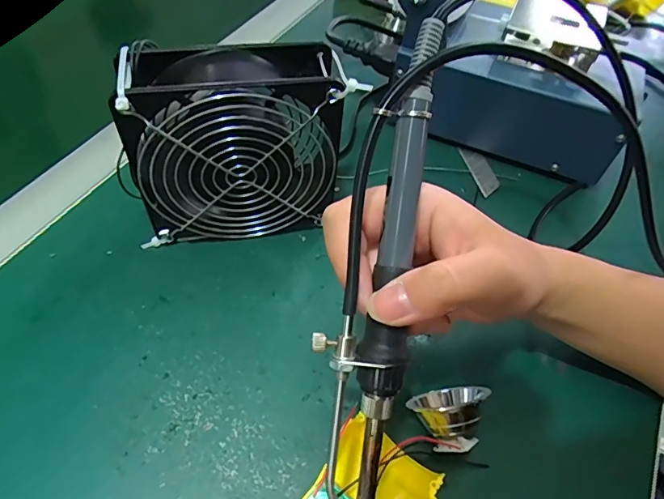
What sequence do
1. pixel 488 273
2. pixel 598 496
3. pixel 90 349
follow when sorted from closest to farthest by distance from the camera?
pixel 488 273, pixel 598 496, pixel 90 349

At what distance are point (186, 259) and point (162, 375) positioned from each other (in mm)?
81

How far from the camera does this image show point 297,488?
0.24 metres

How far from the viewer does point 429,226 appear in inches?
8.01

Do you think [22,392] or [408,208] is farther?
[22,392]

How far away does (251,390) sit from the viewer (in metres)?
0.27

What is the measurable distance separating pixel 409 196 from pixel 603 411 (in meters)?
0.19

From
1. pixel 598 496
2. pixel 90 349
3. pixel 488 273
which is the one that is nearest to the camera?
pixel 488 273

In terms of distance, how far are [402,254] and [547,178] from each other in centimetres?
24.9

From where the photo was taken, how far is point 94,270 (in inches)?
12.23

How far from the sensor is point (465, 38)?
1.251ft

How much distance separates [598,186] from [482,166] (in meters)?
0.09

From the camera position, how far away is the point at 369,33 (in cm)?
48.5

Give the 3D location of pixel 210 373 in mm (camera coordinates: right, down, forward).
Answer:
(-71, 72, 277)

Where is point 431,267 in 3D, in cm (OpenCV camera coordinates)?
(3.8, 0.7, 17.9)

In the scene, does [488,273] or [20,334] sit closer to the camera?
[488,273]

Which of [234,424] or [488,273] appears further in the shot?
[234,424]

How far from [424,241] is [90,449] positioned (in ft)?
0.67

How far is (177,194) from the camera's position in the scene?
287 millimetres

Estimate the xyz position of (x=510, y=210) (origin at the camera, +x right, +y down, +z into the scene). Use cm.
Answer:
(14.0, -3.1, 37.2)

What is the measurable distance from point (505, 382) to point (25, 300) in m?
0.30

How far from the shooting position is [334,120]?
27.0 cm

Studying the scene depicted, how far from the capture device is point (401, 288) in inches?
7.15
